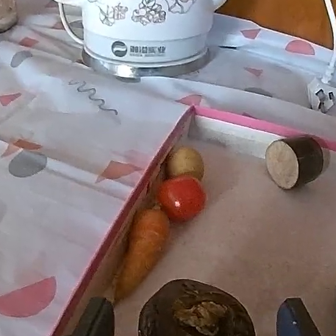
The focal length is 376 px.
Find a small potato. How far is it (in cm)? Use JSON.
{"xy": [185, 162], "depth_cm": 23.6}
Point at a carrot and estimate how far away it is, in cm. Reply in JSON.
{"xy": [143, 251], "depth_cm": 19.2}
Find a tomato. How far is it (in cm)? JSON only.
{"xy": [182, 197], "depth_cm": 21.5}
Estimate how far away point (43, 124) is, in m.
0.295
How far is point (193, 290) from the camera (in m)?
0.135
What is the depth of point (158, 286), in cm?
19.3
